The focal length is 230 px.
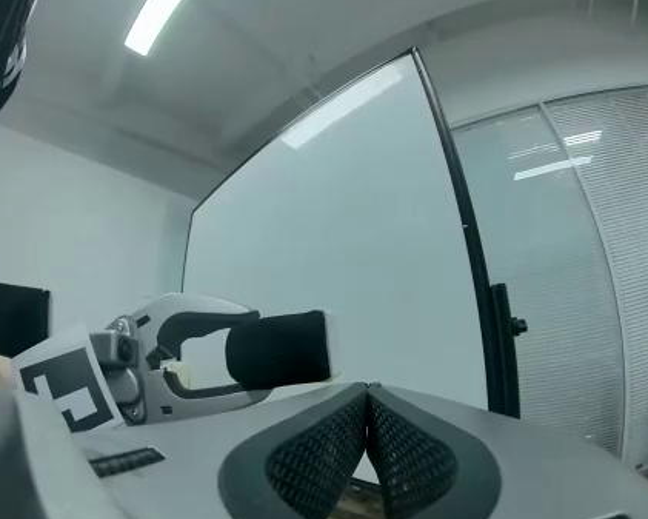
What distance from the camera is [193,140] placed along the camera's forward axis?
2.400m

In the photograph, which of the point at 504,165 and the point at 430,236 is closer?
the point at 430,236

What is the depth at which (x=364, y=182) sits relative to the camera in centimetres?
42.0

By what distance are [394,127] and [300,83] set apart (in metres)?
2.194

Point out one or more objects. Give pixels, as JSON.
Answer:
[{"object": "slatted blinds", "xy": [630, 242]}]

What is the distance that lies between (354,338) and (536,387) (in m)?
1.167

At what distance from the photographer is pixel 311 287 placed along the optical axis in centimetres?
45.3

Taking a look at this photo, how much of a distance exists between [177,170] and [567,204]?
320.4 cm

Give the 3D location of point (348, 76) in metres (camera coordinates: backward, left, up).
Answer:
(-1.898, -0.169, 1.754)

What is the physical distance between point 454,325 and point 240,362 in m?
0.255

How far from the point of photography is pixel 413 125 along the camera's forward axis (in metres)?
0.371

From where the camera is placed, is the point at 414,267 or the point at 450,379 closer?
the point at 450,379

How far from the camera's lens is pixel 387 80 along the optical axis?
440 millimetres

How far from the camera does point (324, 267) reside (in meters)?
0.442

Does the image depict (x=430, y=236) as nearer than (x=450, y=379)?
No

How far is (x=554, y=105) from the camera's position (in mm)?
886

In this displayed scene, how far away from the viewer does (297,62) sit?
179.9cm

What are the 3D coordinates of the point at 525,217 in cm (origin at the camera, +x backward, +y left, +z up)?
(-96.1, -107.8, 23.8)
